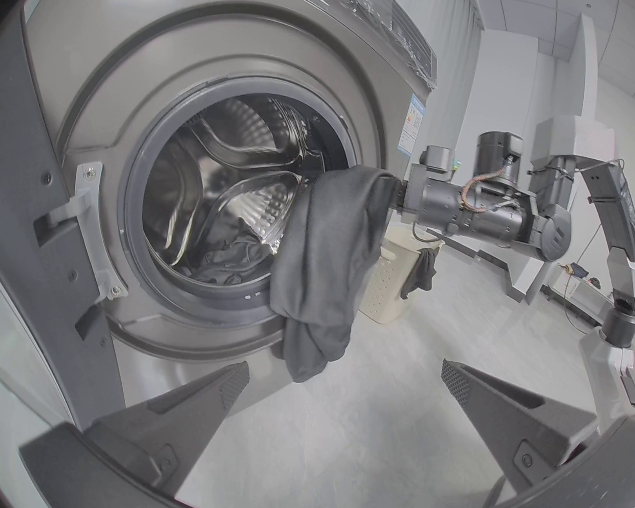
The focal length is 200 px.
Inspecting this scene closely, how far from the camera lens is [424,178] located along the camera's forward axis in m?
0.197

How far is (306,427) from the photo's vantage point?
0.395m

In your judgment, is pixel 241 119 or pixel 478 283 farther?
pixel 478 283

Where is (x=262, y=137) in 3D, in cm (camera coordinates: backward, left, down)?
(-46.9, 14.1, -29.1)

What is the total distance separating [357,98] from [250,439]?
666 mm

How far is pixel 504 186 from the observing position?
16.0cm

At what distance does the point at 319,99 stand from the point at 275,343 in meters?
0.386

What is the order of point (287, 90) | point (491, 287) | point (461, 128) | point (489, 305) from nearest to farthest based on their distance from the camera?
point (287, 90)
point (489, 305)
point (491, 287)
point (461, 128)

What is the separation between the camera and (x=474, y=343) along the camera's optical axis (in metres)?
0.730

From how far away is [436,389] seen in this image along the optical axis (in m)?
0.520

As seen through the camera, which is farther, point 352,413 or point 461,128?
point 461,128

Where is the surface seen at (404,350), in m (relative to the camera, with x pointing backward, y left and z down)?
(-0.667, -0.318, 0.359)

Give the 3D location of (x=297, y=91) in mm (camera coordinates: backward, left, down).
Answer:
(-184, 25, -172)

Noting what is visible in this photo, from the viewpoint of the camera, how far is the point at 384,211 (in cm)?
22.2

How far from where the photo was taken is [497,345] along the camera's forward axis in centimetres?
72.5

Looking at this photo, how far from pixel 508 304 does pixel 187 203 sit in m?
1.965

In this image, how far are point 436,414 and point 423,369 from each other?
17.5 centimetres

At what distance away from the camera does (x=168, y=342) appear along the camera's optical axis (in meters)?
0.224

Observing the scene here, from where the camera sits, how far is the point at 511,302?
1.171 m

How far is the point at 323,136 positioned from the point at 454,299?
1243mm

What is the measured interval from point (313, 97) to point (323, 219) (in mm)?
143

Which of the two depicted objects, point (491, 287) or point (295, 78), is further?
point (491, 287)

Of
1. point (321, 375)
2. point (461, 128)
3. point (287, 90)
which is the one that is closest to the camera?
point (287, 90)
